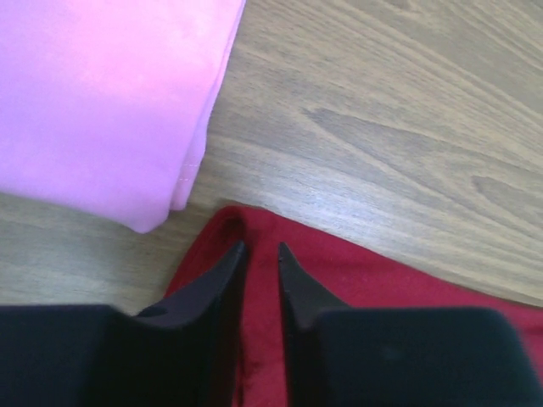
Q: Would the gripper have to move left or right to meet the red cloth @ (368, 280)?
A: right
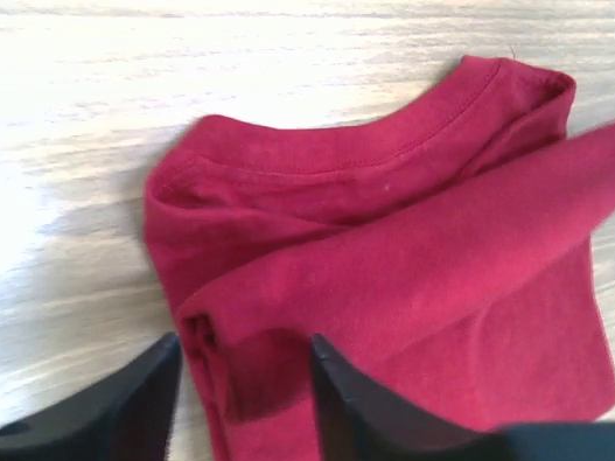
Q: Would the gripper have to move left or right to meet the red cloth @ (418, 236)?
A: right
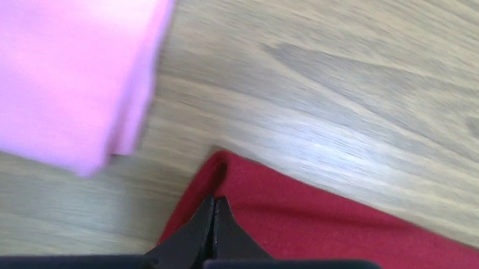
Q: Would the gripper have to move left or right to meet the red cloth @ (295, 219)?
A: right
